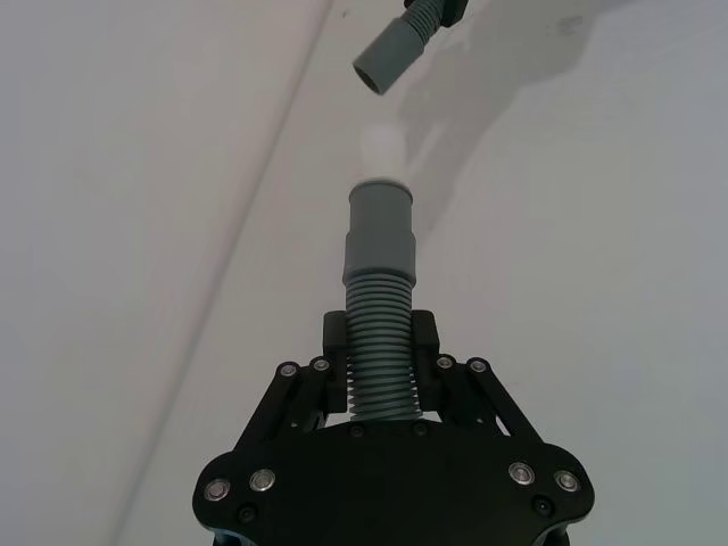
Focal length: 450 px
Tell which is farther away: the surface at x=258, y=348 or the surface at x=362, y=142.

surface at x=362, y=142

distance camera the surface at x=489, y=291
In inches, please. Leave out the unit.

9.8

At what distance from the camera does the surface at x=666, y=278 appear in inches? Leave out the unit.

8.6

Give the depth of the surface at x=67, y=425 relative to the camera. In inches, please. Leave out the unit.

12.8

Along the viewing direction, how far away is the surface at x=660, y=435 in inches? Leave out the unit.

7.4

